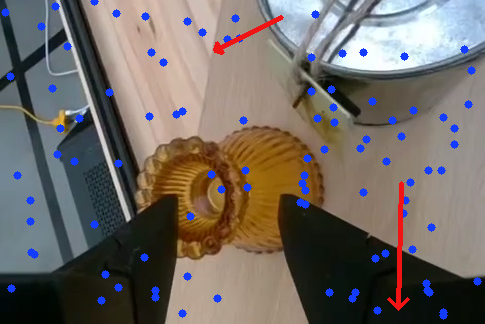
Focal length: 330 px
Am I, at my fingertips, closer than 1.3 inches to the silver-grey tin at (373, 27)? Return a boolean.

False

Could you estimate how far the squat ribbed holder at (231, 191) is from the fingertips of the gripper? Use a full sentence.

From the fingertips, the distance to the squat ribbed holder at (231, 191) comes to 0.3 inches.

